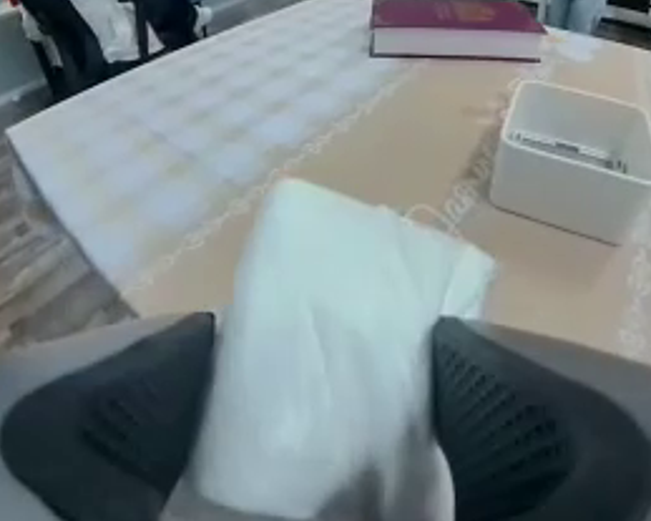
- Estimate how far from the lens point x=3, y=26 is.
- Point x=3, y=26 appears at a camera distance of 1922 millimetres.
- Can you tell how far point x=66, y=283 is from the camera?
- The distance from the camera to point x=66, y=283 is 1217 millimetres.
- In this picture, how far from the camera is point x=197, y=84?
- In camera coordinates, point x=197, y=84 has a depth of 489 millimetres.
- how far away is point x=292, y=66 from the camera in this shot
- Seen from the camera, point x=292, y=66 lies at a depth of 508 millimetres.
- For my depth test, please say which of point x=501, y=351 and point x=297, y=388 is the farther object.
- In terms of distance to the camera, between point x=501, y=351 and point x=297, y=388 the larger belongs to point x=297, y=388.
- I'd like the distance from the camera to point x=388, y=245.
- In camera coordinates, point x=388, y=245 has a depth of 107 millimetres.
